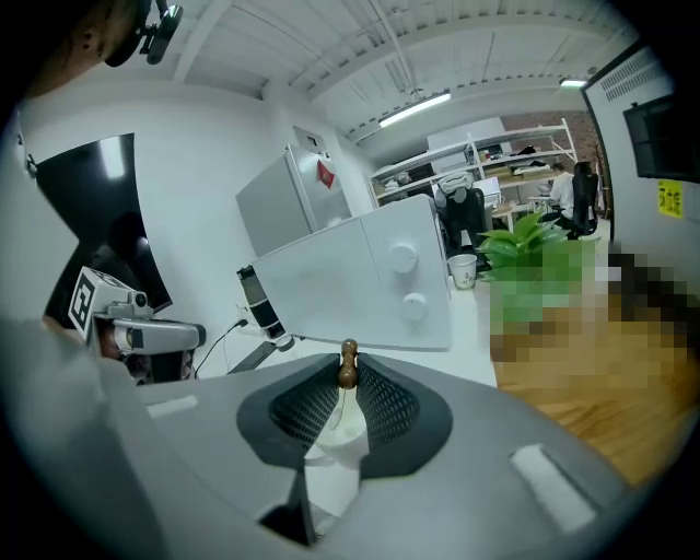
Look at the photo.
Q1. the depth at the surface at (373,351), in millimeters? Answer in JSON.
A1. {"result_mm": 321}

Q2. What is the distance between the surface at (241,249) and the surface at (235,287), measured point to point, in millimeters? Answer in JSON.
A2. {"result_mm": 251}

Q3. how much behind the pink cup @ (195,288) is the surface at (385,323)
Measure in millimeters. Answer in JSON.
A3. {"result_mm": null}

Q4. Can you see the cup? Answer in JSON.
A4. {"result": true}

